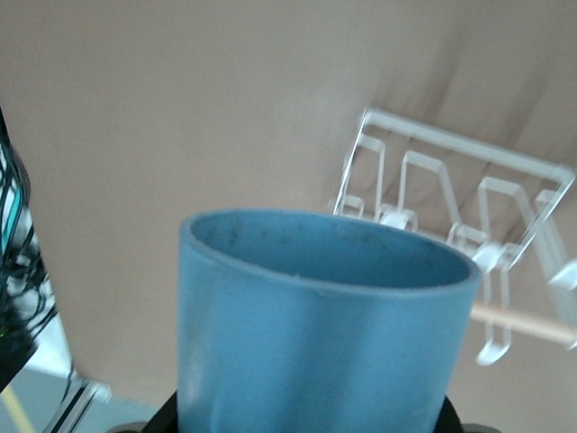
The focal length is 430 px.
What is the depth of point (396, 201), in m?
0.497
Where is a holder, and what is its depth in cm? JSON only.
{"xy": [468, 235], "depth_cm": 51.8}
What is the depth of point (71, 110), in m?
0.485
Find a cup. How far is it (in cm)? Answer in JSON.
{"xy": [319, 363], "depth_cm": 8.7}
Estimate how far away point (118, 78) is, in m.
0.453
